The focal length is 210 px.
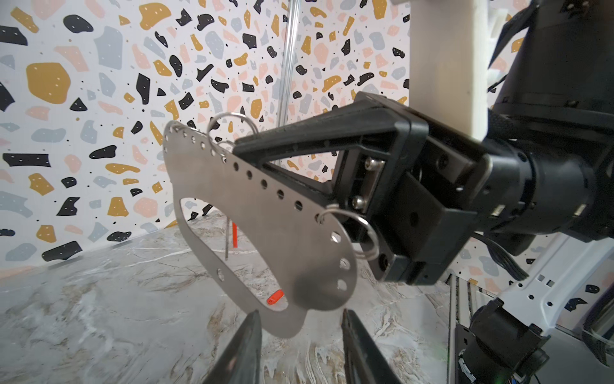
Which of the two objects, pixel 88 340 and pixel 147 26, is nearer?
pixel 88 340

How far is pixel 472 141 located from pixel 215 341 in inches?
17.16

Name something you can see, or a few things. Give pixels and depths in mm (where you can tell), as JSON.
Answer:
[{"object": "keyring", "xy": [266, 213]}, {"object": "table", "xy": [99, 316], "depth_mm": 371}]

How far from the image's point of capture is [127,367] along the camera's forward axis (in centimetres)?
31.4

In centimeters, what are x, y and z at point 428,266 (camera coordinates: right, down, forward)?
(5.7, 2.7, 9.7)

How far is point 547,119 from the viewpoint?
4.33 inches

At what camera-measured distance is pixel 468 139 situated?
8.8cm

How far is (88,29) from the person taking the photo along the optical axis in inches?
15.88

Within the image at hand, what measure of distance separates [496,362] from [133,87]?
2.835ft

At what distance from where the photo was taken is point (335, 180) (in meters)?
0.130

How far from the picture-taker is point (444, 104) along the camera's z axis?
3.93 inches

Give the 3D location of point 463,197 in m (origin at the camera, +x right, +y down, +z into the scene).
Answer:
(0.061, -0.002, 0.081)

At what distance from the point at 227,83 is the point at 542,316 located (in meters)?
0.842

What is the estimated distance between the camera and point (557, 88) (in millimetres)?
106

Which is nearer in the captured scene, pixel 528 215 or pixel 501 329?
pixel 528 215

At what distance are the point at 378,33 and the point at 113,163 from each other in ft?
2.633

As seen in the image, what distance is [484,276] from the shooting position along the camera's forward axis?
63.1 cm

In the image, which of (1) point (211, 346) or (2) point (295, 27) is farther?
(2) point (295, 27)
